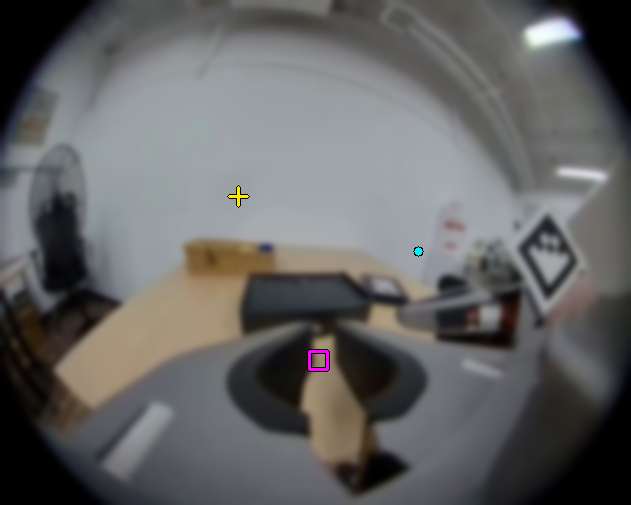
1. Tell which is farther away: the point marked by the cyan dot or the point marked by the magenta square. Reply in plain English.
The point marked by the cyan dot lies farther out.
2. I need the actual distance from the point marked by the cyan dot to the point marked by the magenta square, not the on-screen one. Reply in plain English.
It's about 154.2 cm.
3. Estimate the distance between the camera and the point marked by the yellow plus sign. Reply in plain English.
It's 85.6 cm away.
